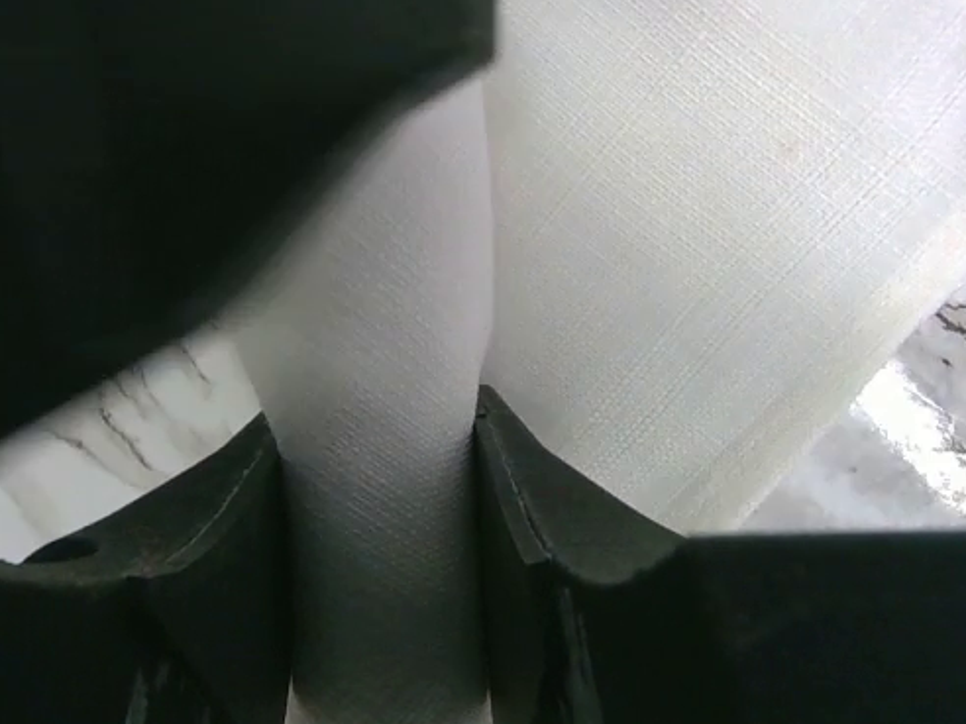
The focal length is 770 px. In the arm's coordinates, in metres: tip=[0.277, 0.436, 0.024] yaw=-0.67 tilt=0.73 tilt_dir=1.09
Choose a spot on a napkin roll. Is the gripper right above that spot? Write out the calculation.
Napkin roll: at (377, 416)
Spot straight below the gripper: (390, 404)
Gap right in the image ≈ 0.004 m
Gap up in the image ≈ 0.007 m
Image right, in the arm's axes = (cos(yaw), sin(yaw)) = (cos(-0.67), sin(-0.67)) = (0.784, -0.621)
Image up, in the arm's axes = (-sin(yaw), cos(yaw)) = (0.621, 0.784)
Move = gap right × image right + gap up × image up = 0.004 × (0.784, -0.621) + 0.007 × (0.621, 0.784) = (0.007, 0.003) m
Goal = tip + move = (0.277, 0.436) + (0.007, 0.003) = (0.284, 0.439) m
Distance to move = √(0.007² + 0.003²) = 0.008 m
Lined up (within 0.02 m)? 0.008 < 0.02, so yes
